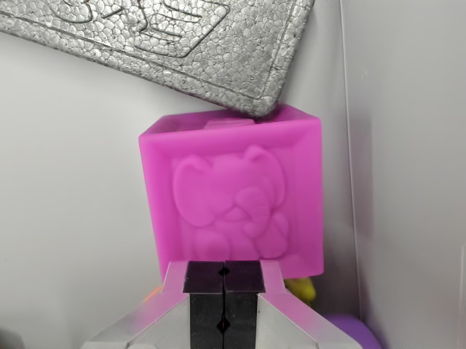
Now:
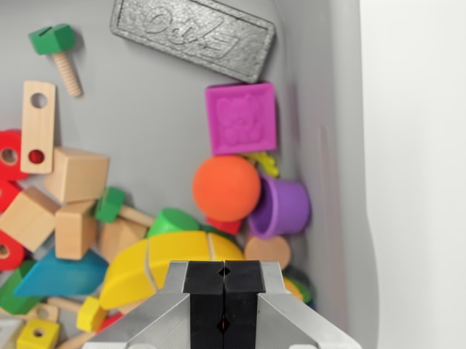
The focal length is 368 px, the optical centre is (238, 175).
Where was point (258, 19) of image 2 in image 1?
out of view
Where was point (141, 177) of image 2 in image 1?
[32, 303]
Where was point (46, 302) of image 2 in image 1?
out of view
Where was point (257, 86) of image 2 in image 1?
[278, 125]
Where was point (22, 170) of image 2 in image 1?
out of view
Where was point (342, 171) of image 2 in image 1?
out of view
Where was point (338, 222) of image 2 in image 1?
out of view
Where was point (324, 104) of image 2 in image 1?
out of view
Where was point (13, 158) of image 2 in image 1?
out of view
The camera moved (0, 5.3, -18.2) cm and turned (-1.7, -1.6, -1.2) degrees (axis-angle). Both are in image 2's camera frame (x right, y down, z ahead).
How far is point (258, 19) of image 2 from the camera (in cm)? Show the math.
Same point in image 1: out of view, so can't triangulate
Depth ≈ 30.0 cm
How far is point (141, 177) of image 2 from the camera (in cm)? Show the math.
Same point in image 1: (32, 303)
Lens distortion: small
With the camera's turn undone = (32, 303) rotated by (1.7, 1.6, 1.2) degrees = (45, 285)
Disparity in y = 285 - 177 = 108 px
Pixels from centre = 285 - 175 = 110 px
Depth = (focal length · move down - pixels from centre · move ahead) / disparity = (368 · 5.3 - 110 · (-18.2)) / 108 = (1950.4 - (-2002)) / 108 = 3952.4 / 108 = 36.6 cm
